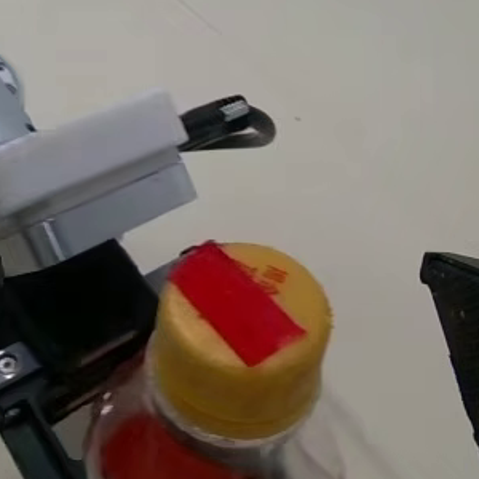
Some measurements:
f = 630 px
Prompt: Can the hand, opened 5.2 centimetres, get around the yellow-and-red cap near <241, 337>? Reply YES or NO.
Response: YES

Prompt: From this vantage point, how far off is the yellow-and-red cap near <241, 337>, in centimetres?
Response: 10.0 centimetres

